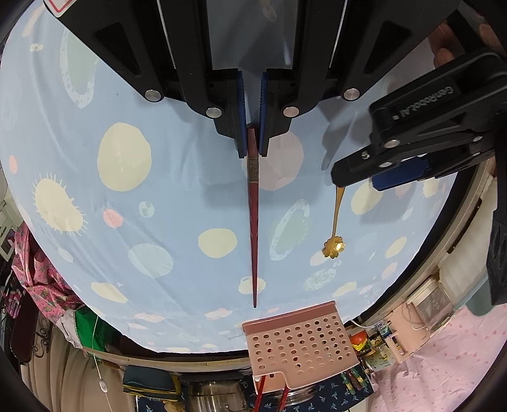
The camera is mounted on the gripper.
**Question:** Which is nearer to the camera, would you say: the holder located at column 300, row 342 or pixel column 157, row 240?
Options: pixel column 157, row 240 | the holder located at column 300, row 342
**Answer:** pixel column 157, row 240

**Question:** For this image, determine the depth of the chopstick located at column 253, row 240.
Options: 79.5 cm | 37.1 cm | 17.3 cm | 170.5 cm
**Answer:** 17.3 cm

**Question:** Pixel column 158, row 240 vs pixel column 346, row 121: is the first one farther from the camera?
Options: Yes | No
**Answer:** Yes

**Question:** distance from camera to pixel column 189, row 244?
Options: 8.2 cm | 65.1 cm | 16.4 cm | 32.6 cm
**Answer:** 16.4 cm

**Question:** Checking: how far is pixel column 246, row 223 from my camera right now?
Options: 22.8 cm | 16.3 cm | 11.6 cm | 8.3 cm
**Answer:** 16.3 cm

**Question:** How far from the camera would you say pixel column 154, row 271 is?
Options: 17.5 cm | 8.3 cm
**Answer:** 17.5 cm

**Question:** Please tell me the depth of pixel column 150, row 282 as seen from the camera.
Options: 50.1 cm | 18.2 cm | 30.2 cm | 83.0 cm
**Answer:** 18.2 cm

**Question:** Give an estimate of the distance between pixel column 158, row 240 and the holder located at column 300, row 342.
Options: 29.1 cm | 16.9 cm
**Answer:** 29.1 cm

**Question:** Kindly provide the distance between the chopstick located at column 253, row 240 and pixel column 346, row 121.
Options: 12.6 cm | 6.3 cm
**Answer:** 12.6 cm

